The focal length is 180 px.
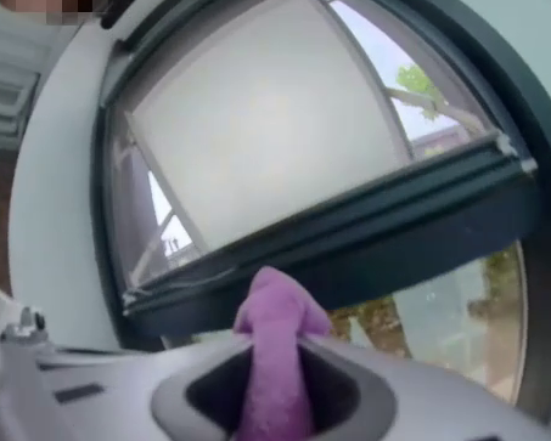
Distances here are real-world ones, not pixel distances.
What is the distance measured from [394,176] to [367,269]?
0.355ft

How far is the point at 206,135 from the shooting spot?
58.8 centimetres

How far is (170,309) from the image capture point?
0.31 m

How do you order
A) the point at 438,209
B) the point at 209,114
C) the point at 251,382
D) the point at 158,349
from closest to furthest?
1. the point at 251,382
2. the point at 438,209
3. the point at 158,349
4. the point at 209,114

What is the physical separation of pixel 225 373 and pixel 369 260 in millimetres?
188

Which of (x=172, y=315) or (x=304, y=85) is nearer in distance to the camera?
(x=172, y=315)

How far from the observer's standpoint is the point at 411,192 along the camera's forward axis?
0.562ft

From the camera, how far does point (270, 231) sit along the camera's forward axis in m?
0.23

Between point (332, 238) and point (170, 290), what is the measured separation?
29.3 centimetres

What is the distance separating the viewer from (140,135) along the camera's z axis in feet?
2.08

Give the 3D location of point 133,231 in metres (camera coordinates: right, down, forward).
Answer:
(-0.437, 0.021, 0.480)

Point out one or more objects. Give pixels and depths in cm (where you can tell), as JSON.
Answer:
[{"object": "cloth", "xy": [275, 390], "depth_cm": 6.5}, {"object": "tilted window glass", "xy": [270, 109]}]

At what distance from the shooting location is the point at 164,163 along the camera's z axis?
0.66 metres

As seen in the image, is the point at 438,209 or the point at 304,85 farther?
the point at 304,85

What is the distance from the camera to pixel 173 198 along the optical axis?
2.226ft

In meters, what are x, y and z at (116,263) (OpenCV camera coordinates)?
(-0.427, 0.100, 0.387)

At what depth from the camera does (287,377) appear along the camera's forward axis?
70mm

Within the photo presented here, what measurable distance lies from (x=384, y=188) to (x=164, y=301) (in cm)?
39.4
